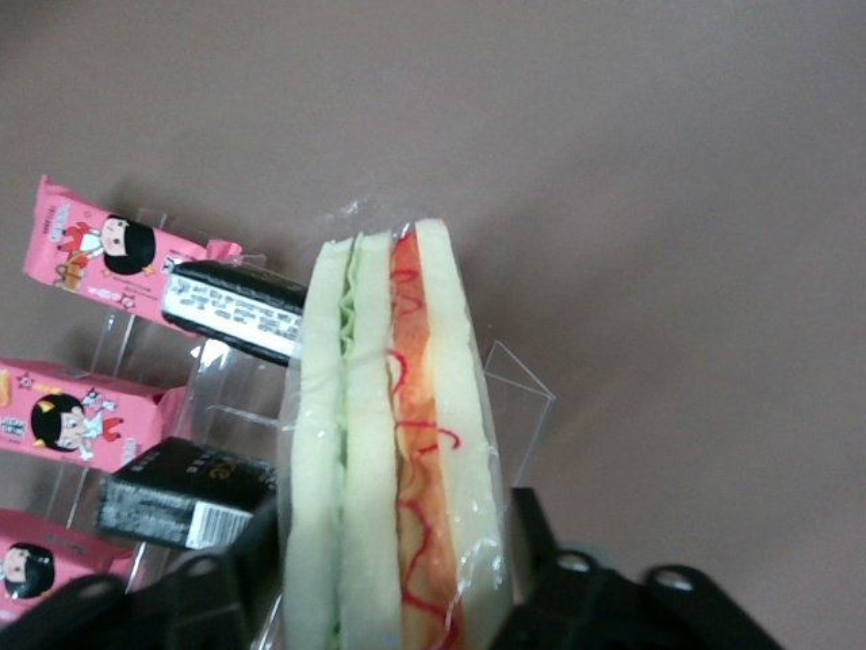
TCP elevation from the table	20 cm
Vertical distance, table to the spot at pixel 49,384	7 cm
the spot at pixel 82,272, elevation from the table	7 cm
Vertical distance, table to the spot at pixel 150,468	13 cm
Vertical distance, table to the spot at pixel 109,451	7 cm
